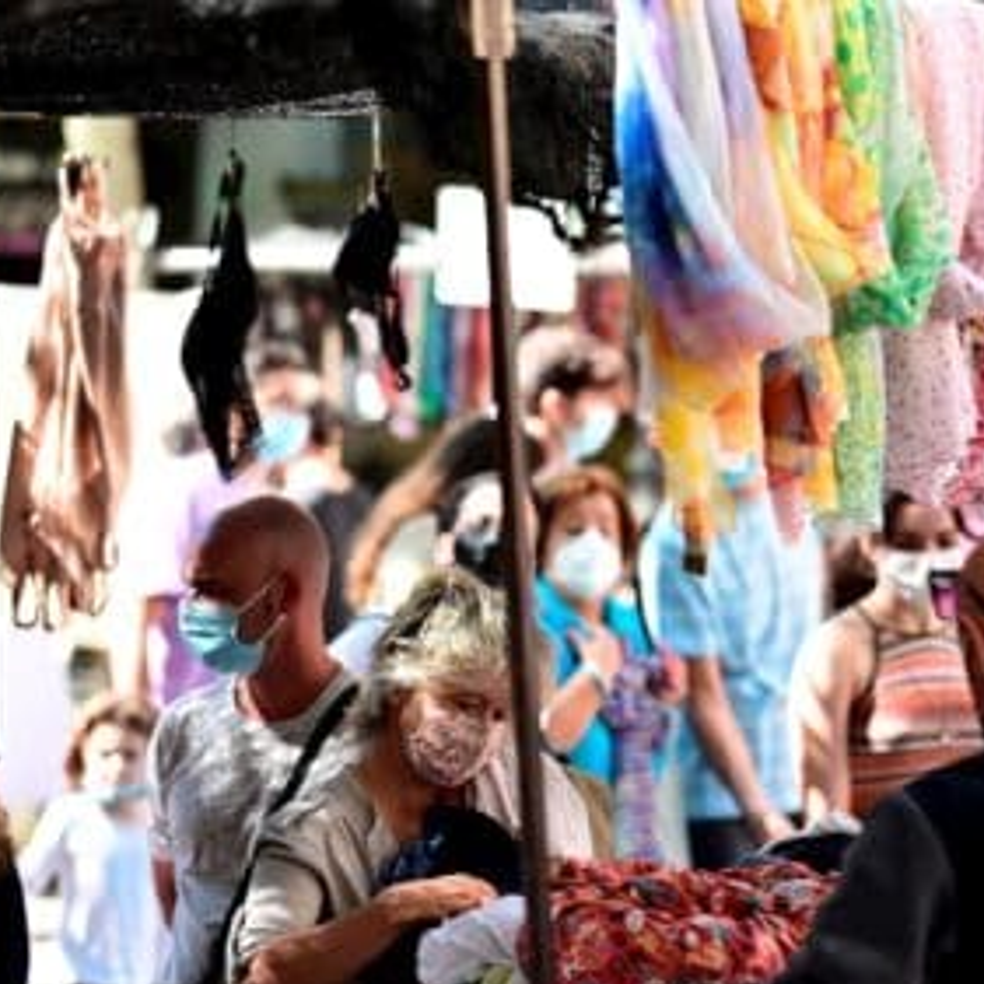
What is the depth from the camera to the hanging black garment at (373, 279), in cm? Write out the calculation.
Edge pixels: (382, 170), (395, 384)
Physical size parallel to the image plane ~ 33.6 cm
Size in the image = sqrt((395 - 382)**2 + (384 - 170)**2) = 214 px
Focal length ~ 7750 px
Depth = focal length * physical size / size in the image = 7750 * 33.6 / 214 = 1216.8 cm
